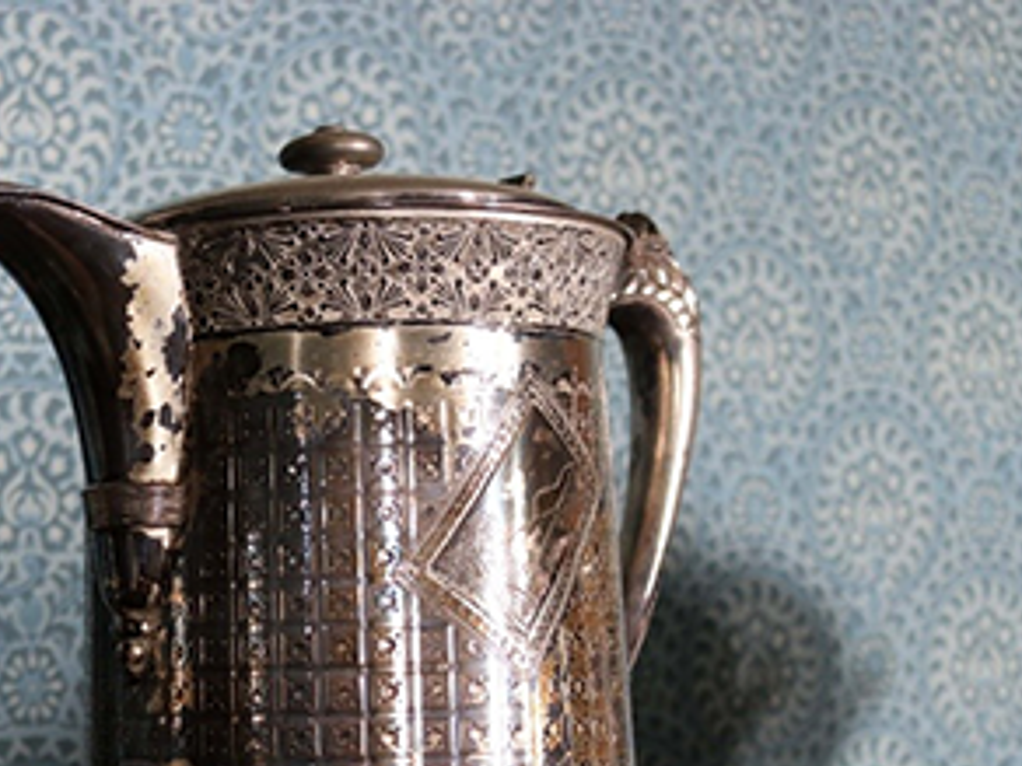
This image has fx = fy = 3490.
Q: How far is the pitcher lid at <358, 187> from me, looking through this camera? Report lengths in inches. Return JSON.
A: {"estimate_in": 42.1}
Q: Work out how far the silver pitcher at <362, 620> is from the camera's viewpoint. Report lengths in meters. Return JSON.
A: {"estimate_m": 1.050}
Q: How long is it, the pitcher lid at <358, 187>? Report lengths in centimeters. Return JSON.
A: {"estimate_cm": 14.7}
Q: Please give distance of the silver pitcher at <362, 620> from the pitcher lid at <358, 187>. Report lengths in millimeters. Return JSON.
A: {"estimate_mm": 135}
